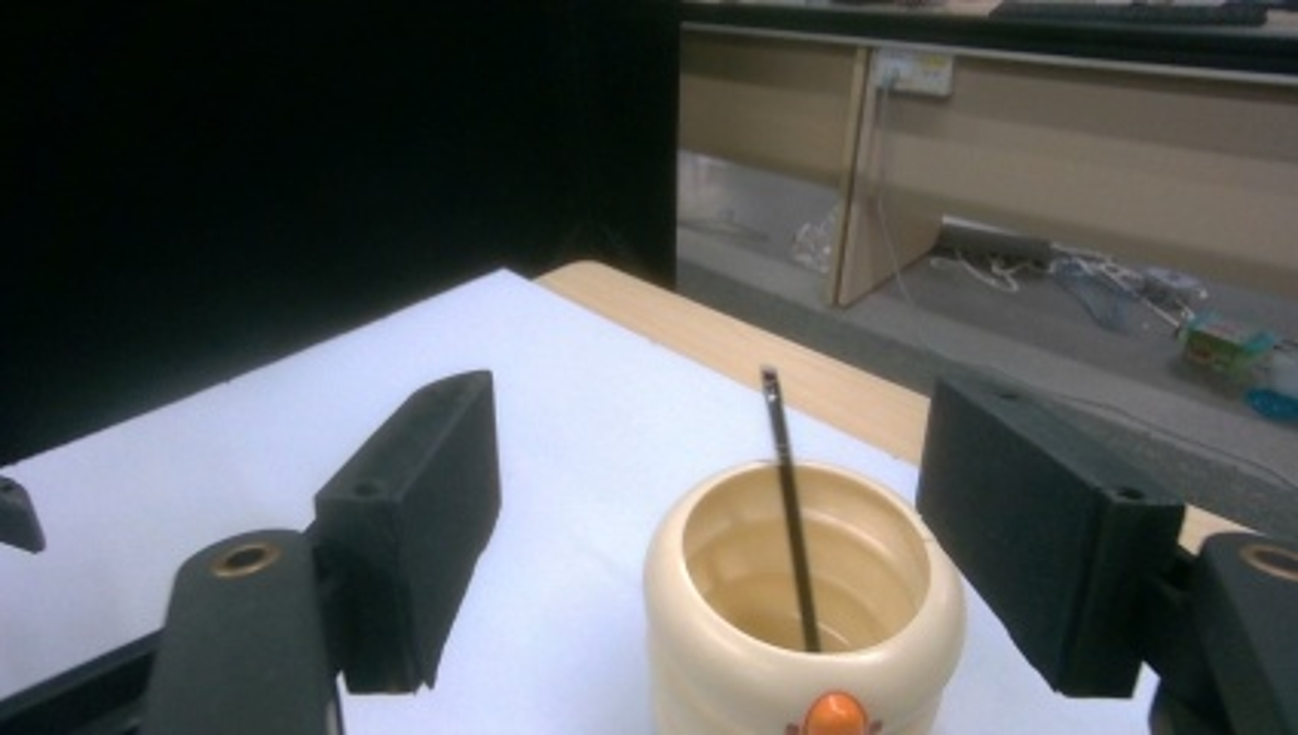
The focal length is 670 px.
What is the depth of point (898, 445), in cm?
42.7
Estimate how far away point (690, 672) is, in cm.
20.2
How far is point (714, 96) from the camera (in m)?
1.836
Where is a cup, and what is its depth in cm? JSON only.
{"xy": [742, 681], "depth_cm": 18.6}
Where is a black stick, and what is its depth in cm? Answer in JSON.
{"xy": [769, 372], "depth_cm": 48.2}
